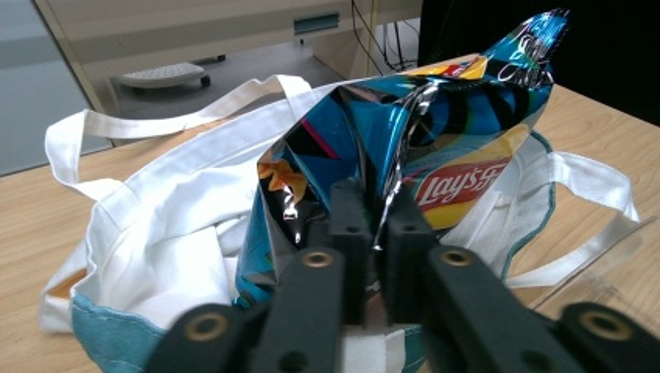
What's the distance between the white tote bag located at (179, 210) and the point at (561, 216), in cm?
Around 34.0 cm.
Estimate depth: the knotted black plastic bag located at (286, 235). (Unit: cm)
There isn't a knotted black plastic bag in this view.
